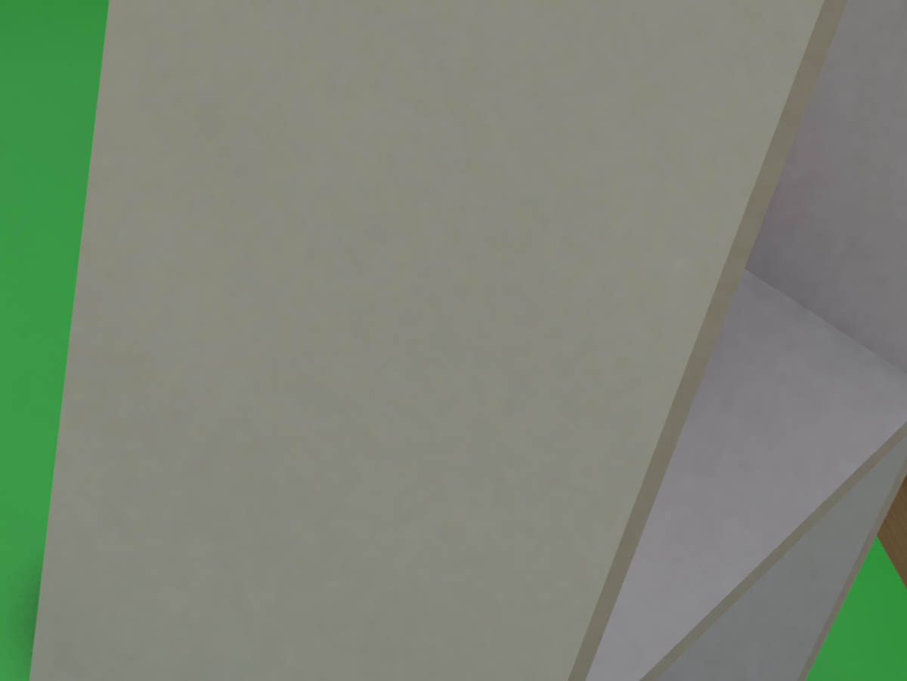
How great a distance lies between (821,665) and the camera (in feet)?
3.26

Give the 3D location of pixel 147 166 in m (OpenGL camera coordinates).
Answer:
(-0.076, 0.043, -0.554)

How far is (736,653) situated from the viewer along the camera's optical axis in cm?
83.4

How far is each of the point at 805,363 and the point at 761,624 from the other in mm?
139

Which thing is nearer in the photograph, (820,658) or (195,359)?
(195,359)

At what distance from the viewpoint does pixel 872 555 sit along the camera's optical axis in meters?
1.05

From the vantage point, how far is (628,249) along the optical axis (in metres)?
0.47

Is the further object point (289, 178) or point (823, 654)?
point (823, 654)

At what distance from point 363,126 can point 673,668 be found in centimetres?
41.4

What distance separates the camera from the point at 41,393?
101.7cm

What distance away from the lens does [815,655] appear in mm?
821

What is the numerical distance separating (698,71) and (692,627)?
9.24 inches

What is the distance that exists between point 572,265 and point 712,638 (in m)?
0.39

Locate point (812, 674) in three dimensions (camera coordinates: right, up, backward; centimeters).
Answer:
(15.8, -14.7, -98.7)

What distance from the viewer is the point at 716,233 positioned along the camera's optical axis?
0.45 meters

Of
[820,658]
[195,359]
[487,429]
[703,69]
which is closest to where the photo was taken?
[703,69]

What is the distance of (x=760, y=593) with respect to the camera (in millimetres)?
812

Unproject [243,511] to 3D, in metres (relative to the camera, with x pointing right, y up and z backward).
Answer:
(-0.056, -0.045, -0.595)

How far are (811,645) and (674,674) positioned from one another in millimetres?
72

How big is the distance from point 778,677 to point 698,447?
0.584 ft

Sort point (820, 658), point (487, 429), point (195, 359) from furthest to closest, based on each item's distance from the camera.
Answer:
point (820, 658)
point (195, 359)
point (487, 429)

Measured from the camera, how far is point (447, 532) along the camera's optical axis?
545 mm

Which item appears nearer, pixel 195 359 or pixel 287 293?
pixel 287 293
